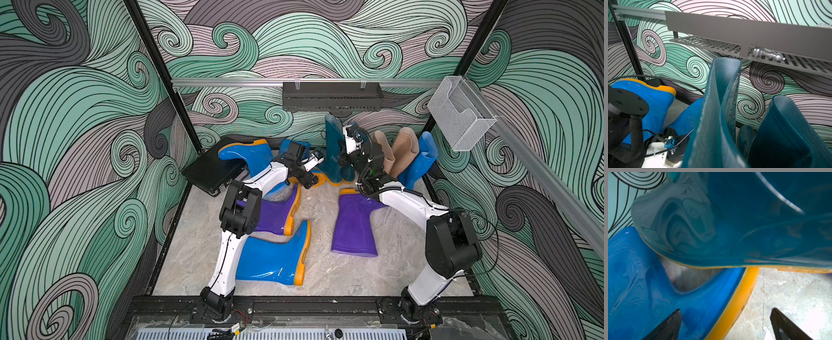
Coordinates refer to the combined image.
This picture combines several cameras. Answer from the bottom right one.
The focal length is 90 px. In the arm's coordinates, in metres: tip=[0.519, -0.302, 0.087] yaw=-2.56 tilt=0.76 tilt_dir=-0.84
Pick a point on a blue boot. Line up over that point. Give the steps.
Blue boot: pixel (637, 280)
Spot straight below the gripper: (726, 311)
Error right in the picture ≈ -0.152 m
Error up in the picture ≈ 0.032 m
Picture right, in the arm's axes = (cos(yaw), sin(yaw)) = (cos(-2.56), sin(-2.56)) = (-0.836, -0.549)
Picture up, in the arm's axes = (-sin(yaw), cos(yaw)) = (0.549, -0.836)
Move = error right × picture right + error up × picture up = -0.152 × (-0.836, -0.549) + 0.032 × (0.549, -0.836) = (0.145, 0.057) m
Target = tip + move = (0.519, -0.302) + (0.145, 0.057) = (0.664, -0.245) m
Length of the move = √(0.145² + 0.057²) = 0.156 m
Lined up before the move (within 0.02 m)? 0.156 ≥ 0.02, so no
